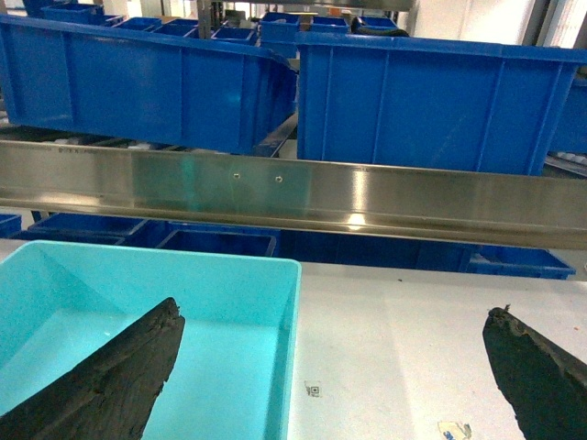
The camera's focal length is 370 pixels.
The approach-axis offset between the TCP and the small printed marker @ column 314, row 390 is 0.170 meters.
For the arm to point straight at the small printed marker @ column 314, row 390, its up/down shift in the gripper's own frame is 0.270 meters down.
